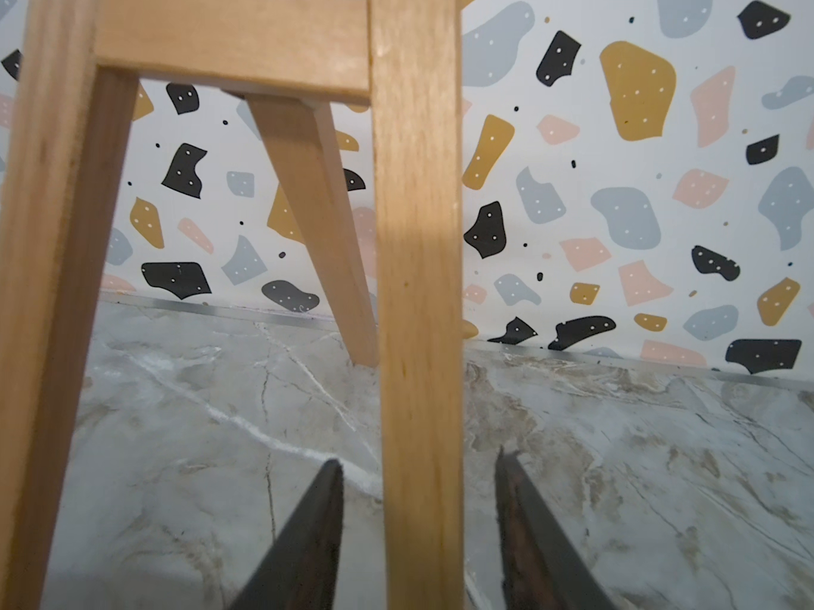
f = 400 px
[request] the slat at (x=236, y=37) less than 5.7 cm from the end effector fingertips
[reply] No.
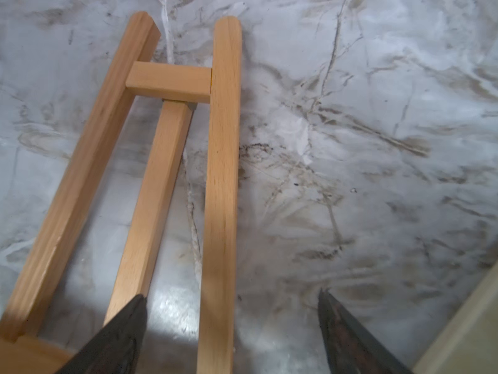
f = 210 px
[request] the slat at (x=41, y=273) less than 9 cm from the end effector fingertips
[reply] No.
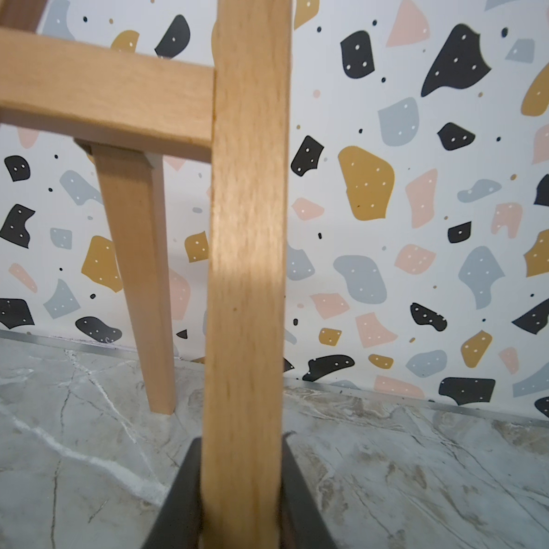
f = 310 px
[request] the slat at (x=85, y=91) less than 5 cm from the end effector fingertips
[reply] No.
